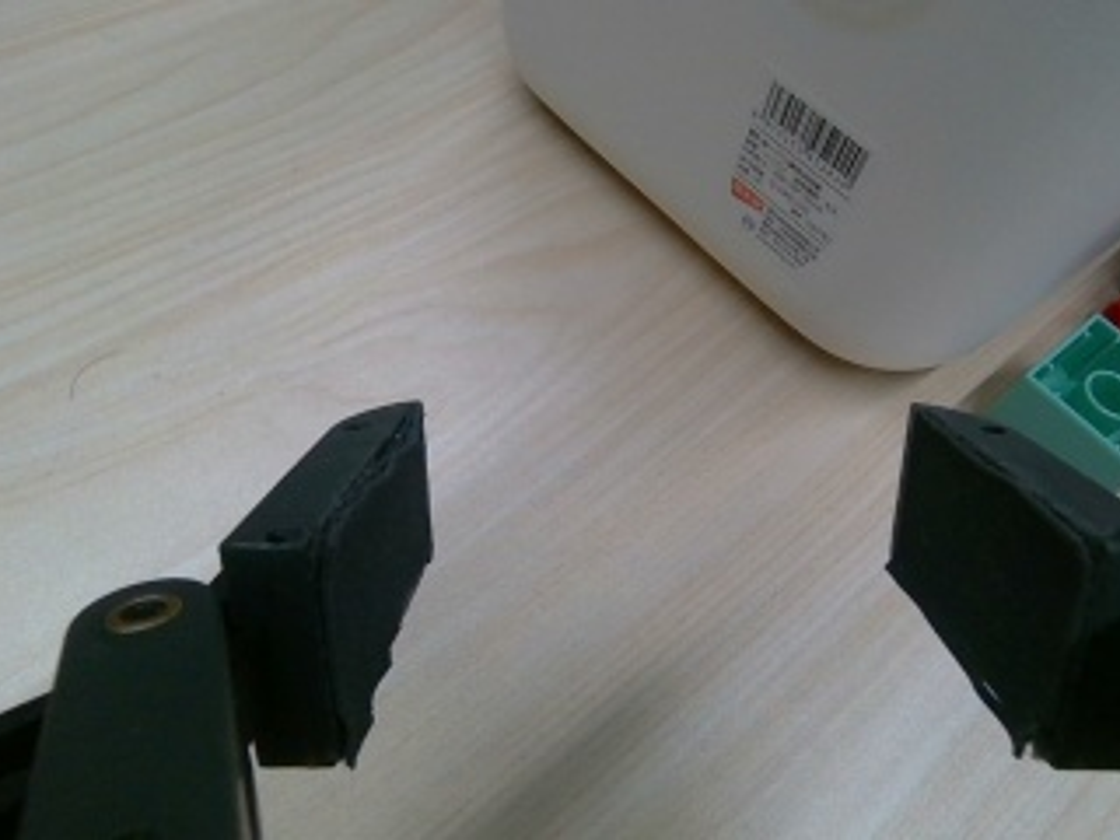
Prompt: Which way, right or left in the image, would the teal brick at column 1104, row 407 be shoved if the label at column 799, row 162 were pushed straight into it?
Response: right

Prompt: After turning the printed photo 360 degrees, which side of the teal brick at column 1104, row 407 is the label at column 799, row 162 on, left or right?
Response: left

